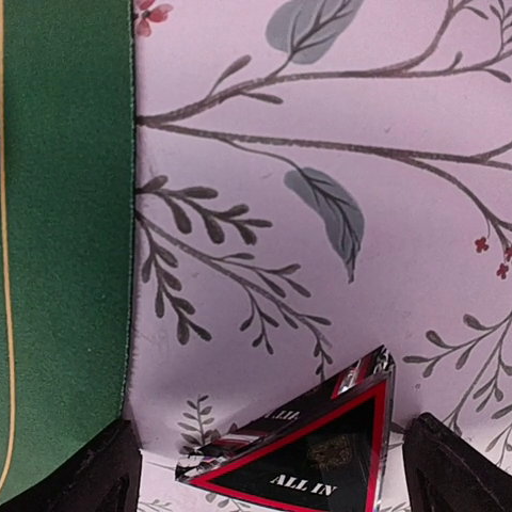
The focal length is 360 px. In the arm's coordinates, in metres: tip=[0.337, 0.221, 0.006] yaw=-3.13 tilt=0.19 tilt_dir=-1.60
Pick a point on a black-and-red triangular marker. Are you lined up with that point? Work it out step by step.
Black-and-red triangular marker: at (319, 453)
Spot straight below the gripper: (271, 439)
Offset right in the picture ≈ 0.013 m
Offset up in the picture ≈ 0.000 m
Picture right, in the arm's axes = (cos(yaw), sin(yaw)) = (cos(-3.13), sin(-3.13)) = (-1.000, -0.012)
Picture up, in the arm's axes = (-sin(yaw), cos(yaw)) = (0.012, -1.000)
Move = offset right × picture right + offset up × picture up = 0.013 × (-1.000, -0.012) + 0.000 × (0.012, -1.000) = (-0.013, 0.000) m
New position = tip + move = (0.337, 0.221) + (-0.013, 0.000) = (0.324, 0.221) m
Distance to move = √((-0.013)² + 0.000²) = 0.013 m
Lined up (within 0.02 m)? 0.013 < 0.02, so yes
